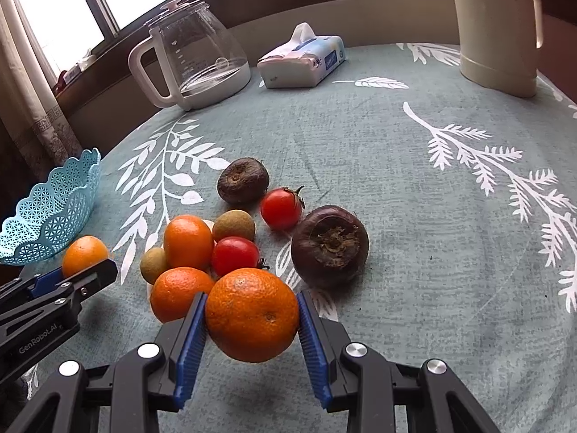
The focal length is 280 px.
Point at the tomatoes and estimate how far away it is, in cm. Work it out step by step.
Pixel: (281, 208)
Opposite edges: (281, 187), (283, 232)
Apparent span = √((283 − 281)² + (232 − 187)²) = 45 px
Actual span ≈ 3.1 cm
Distance from the camera = focal length × actual span / apparent span = 280 × 3.1 / 45 = 19.3 cm
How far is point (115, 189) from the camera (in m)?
0.34
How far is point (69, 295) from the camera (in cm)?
13.4
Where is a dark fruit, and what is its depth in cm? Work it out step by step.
Pixel: (329, 243)
Opposite edges: (296, 272), (361, 223)
Apparent span = √((361 − 296)² + (272 − 223)²) = 81 px
Actual span ≈ 4.3 cm
Distance from the camera = focal length × actual span / apparent span = 280 × 4.3 / 81 = 14.9 cm
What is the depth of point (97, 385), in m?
0.06
